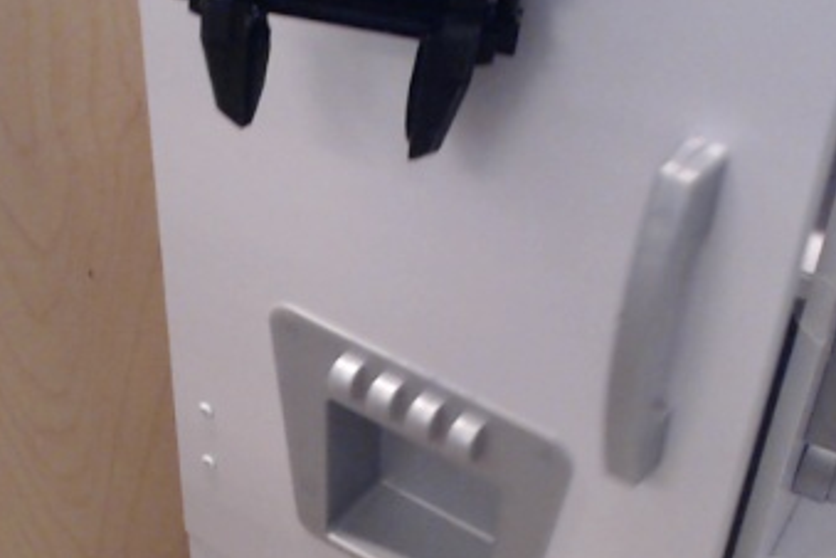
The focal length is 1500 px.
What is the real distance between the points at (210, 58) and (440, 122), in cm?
7.0
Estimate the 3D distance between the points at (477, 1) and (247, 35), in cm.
6.7
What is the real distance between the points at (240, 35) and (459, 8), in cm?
6.3
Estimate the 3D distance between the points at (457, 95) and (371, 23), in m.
0.032
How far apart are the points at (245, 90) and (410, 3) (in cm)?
5.6
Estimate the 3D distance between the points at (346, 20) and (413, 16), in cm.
2.0
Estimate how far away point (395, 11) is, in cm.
42.6
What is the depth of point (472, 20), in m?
0.419
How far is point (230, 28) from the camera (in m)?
0.430
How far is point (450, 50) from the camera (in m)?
0.422
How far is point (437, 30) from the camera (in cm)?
42.1
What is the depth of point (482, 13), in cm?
42.0
